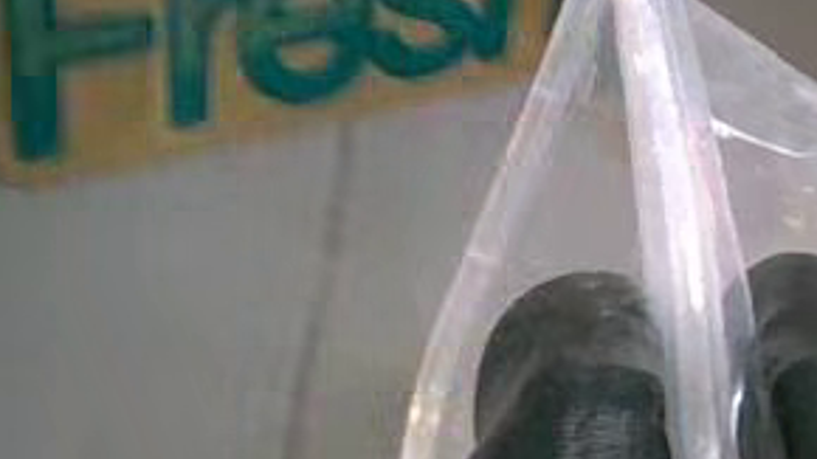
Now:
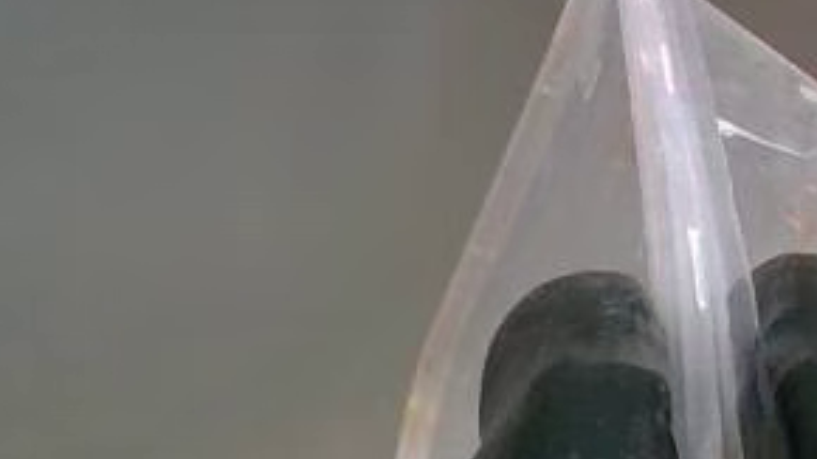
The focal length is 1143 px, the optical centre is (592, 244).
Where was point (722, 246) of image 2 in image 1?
moved
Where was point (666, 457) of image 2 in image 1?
on the gripper
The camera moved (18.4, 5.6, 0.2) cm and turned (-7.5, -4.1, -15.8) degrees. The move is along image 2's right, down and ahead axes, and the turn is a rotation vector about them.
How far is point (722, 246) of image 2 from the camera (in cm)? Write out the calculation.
In image 1: it moved, so can't triangulate
Depth by eye ≈ 9.4 cm
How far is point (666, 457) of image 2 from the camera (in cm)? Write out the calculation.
In image 1: it moves with the camera, so can't triangulate
Depth by eye ≈ 6.9 cm
